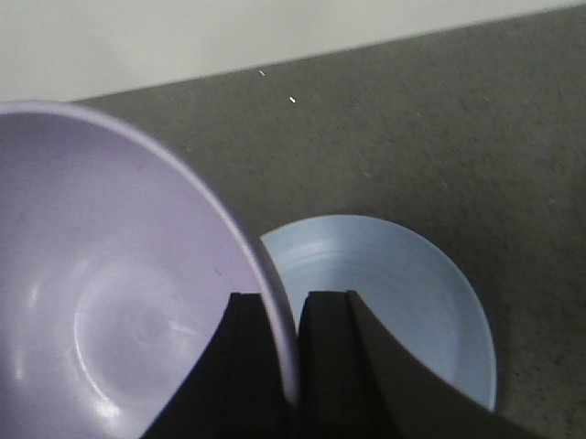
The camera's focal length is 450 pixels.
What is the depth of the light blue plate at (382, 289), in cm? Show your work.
Physical span ≈ 18.5 cm
Opposite edges: (262, 237), (491, 337)
Apparent span = sqrt((491 - 262)^2 + (337 - 237)^2) = 250 px
Distance from the camera = focal length * physical span / apparent span = 450 * 18.5 / 250 = 33.3 cm
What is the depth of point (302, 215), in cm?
41.6
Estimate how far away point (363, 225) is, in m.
0.344
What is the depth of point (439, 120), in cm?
42.5
